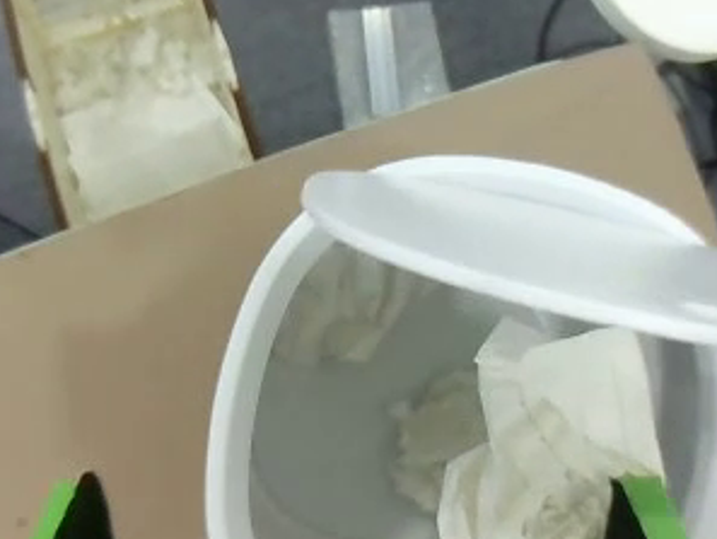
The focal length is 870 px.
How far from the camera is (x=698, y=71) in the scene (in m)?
1.311

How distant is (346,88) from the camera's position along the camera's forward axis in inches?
47.86

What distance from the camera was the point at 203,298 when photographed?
0.325 metres

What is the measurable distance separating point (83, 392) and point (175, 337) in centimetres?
4.1

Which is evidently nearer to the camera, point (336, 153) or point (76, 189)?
point (336, 153)

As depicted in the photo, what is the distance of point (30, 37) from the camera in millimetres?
1025

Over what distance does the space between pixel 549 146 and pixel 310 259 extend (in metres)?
0.185

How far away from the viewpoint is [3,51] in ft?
3.835

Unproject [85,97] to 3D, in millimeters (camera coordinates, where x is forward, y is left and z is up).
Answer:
(1108, 361, 224)

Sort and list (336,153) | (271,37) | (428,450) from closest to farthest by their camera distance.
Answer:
(428,450), (336,153), (271,37)

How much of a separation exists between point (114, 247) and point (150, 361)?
4.5 cm

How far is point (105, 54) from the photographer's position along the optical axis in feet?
3.662

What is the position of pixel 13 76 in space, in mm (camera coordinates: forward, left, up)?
(1168, 493, 272)

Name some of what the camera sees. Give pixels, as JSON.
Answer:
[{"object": "tilted swing lid", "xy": [619, 267]}]

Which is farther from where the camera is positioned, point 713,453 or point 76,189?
point 76,189

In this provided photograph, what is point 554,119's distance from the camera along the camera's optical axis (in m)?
0.356

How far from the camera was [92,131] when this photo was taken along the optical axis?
1.106 meters

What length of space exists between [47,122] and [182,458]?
82.7cm
